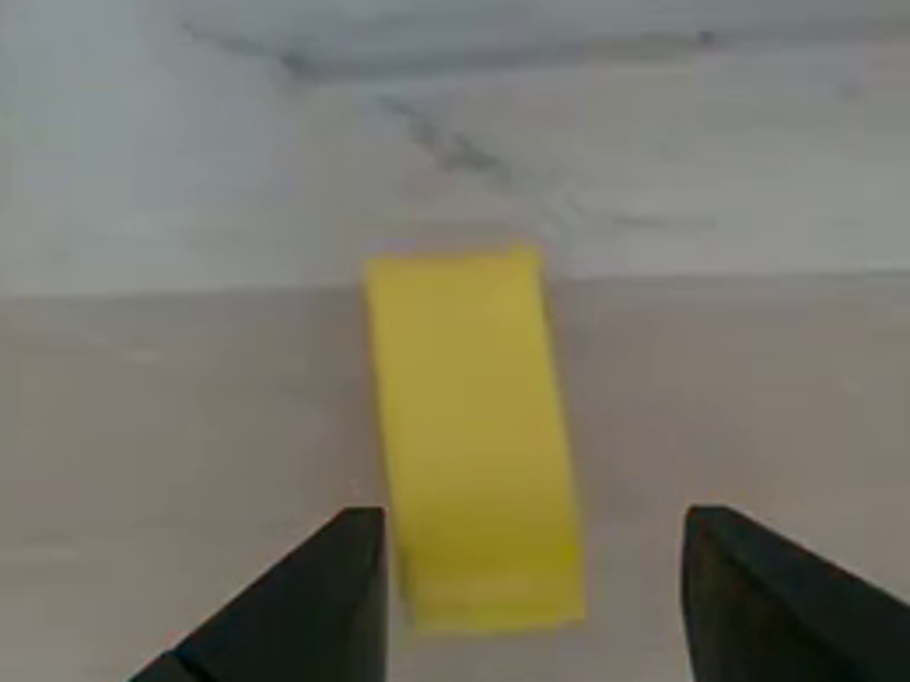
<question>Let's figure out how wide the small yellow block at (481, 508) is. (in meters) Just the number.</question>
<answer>0.017</answer>
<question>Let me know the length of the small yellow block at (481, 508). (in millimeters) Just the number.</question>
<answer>36</answer>
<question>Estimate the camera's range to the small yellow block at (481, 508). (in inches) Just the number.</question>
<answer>4.2</answer>
